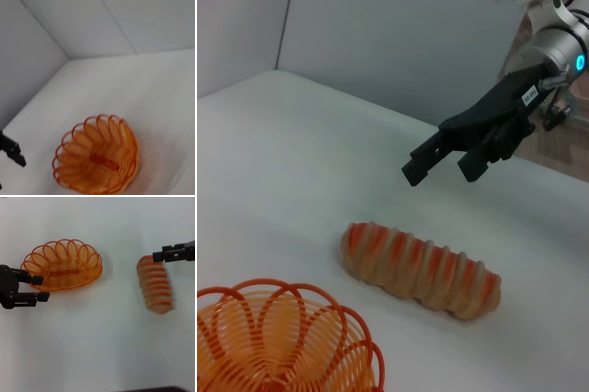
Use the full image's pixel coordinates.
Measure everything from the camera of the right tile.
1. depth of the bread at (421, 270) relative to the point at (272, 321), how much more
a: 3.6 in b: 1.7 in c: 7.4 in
a: 3.6 in
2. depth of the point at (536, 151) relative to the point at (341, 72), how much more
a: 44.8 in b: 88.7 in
b: 88.7 in
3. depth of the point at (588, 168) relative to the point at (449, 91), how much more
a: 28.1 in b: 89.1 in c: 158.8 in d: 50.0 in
b: 89.1 in
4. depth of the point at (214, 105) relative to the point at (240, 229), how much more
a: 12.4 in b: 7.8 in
b: 7.8 in
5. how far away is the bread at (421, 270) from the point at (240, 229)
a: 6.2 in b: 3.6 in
a: 6.2 in
